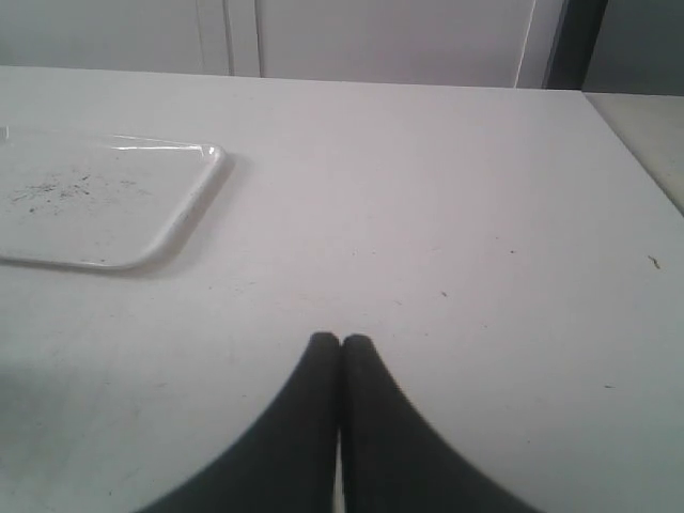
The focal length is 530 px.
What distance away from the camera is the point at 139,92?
0.645m

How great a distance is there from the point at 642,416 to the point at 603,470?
47 millimetres

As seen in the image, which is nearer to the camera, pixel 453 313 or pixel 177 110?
pixel 453 313

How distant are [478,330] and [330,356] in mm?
255

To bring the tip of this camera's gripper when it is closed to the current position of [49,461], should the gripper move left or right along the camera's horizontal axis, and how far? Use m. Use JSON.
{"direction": "left", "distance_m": 0.142}

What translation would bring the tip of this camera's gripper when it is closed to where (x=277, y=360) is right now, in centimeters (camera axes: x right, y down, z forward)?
(-3.7, 4.3, 19.5)

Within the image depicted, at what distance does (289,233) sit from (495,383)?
193mm

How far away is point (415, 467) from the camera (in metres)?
0.069

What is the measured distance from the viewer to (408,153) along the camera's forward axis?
53.6cm

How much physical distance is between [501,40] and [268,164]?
410mm

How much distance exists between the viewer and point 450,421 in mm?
285

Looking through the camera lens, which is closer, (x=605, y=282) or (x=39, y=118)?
(x=605, y=282)

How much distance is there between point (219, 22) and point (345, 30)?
0.573ft

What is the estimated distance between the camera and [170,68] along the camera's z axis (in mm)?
773

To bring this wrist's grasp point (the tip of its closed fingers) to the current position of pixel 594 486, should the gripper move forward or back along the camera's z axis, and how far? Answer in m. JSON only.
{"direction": "forward", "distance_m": 0.139}

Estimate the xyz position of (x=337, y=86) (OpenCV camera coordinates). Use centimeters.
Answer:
(-0.4, -19.2, 68.2)

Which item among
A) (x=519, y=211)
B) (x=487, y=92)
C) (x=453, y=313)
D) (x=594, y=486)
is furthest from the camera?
(x=487, y=92)

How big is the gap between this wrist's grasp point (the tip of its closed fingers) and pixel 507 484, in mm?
184

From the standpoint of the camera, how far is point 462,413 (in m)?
0.290

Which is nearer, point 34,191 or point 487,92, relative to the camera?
point 34,191

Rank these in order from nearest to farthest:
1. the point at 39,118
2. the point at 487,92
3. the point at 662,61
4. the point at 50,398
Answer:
the point at 50,398 → the point at 39,118 → the point at 487,92 → the point at 662,61

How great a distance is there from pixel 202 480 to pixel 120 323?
0.985 feet

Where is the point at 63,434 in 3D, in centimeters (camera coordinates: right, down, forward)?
(-14.2, 10.3, 27.3)

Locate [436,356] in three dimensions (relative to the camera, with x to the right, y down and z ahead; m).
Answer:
(0.058, 0.074, 0.321)

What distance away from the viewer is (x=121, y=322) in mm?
338

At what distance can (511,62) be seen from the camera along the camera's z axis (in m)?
0.740

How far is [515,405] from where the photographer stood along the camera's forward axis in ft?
0.969
